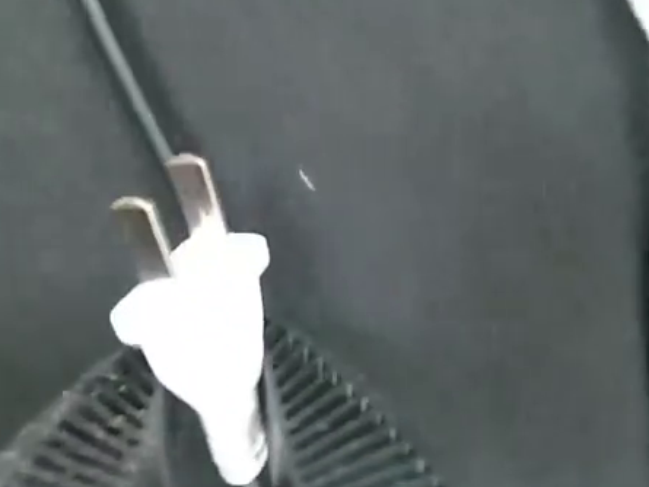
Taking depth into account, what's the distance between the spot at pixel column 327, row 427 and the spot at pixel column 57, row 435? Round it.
Around 4 cm
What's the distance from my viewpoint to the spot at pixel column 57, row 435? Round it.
Around 9 cm
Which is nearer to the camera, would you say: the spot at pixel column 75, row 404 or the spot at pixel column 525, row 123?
The spot at pixel column 75, row 404
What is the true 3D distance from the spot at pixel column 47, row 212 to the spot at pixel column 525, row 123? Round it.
Around 9 cm
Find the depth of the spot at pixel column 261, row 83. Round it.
Around 12 cm
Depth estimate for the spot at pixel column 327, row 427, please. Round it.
Around 10 cm
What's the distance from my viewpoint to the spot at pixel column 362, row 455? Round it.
Around 9 cm
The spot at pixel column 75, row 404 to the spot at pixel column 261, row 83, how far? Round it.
Around 6 cm
